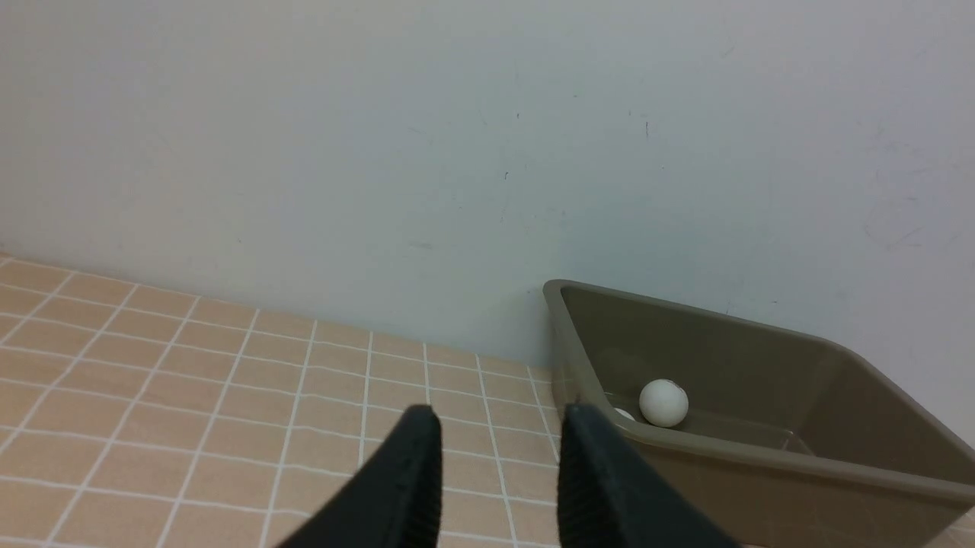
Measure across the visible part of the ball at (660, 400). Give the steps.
Physical size: about 4.0 cm
Edges: (645, 385), (680, 420)
Size in the image = sqrt((680 - 645)^2 + (420 - 385)^2) = 49 px
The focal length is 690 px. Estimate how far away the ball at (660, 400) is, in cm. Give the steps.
Distance = focal length * physical size / size in the image = 690 * 4.0 / 49 = 56.3 cm
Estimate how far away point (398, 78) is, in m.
0.532
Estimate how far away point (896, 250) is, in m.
0.626
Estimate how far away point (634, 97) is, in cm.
55.3
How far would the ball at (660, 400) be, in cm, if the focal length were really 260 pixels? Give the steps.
Distance = focal length * physical size / size in the image = 260 * 4.0 / 49 = 21.2 cm
